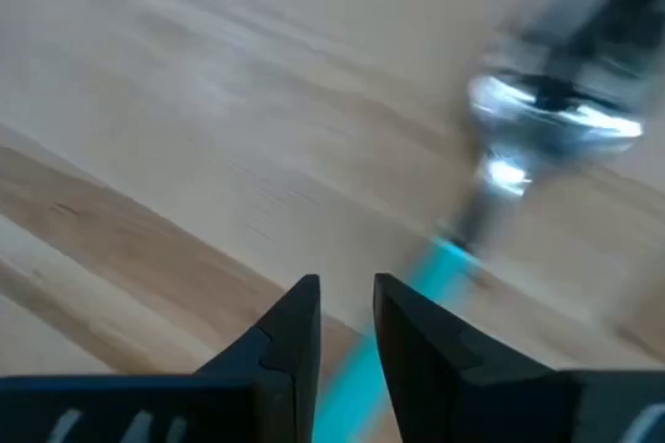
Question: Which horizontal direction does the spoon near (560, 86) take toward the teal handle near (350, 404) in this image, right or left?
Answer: Left

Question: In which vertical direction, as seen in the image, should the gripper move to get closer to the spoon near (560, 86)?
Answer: Up

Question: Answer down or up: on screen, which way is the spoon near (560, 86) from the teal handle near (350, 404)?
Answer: Up

